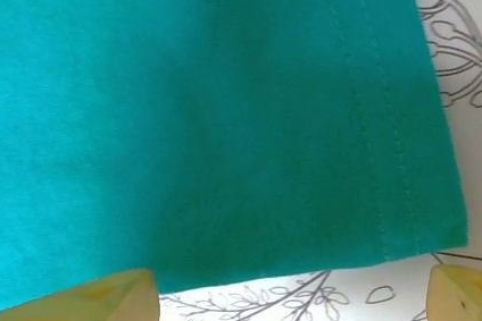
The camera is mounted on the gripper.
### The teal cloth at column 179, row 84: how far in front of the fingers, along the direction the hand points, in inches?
1 inch.

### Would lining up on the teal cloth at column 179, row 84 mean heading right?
No.

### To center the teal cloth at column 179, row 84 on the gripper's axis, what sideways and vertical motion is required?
1.0 inches to the left, then 1.4 inches up.

